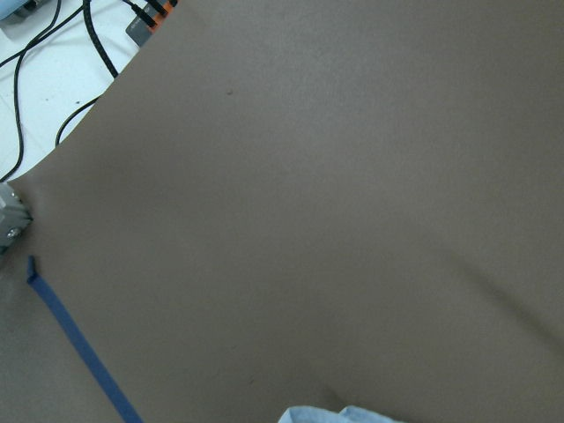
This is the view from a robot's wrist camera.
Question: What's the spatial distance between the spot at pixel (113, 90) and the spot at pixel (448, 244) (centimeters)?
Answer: 24.8 cm

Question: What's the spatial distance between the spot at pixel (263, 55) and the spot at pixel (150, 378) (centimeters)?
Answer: 21.5 cm

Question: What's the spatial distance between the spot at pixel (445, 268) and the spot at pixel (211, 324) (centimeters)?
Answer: 13.6 cm

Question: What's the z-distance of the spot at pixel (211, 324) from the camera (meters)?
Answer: 0.243 m

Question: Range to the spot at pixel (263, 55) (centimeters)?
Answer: 26.5 cm

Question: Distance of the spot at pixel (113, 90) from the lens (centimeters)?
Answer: 29.5 cm

